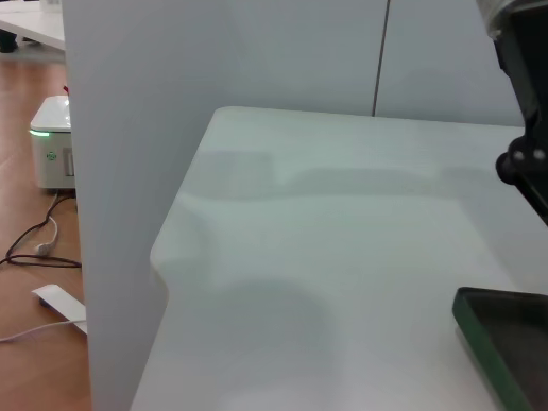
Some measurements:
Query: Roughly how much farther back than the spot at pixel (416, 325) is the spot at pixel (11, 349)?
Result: About 1013 mm
